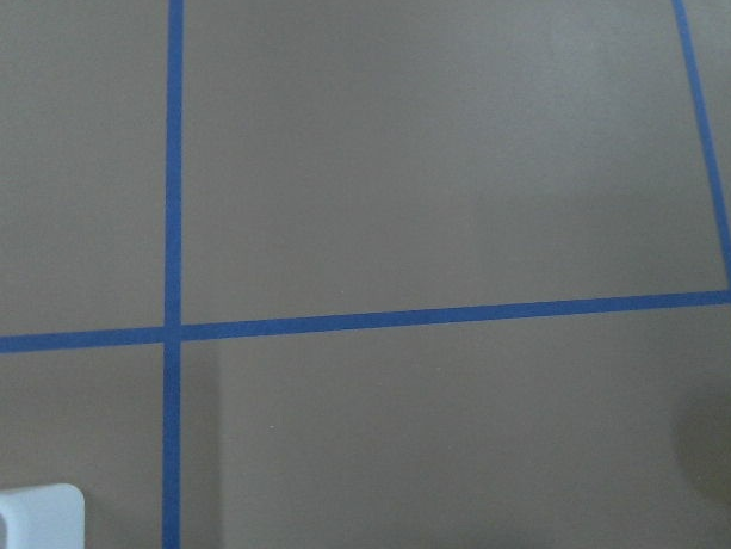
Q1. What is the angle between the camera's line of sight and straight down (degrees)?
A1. ~16°.

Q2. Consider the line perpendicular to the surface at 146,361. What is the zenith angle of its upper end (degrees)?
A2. ~0°.

